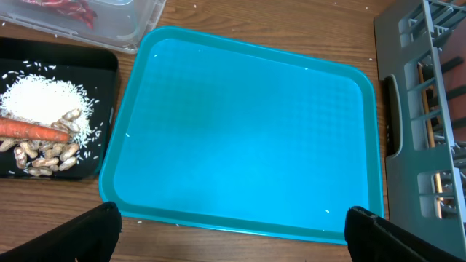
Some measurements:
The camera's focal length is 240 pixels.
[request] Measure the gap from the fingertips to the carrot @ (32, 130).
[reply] About 32.3 cm
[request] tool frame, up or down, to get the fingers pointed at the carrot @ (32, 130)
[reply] Down
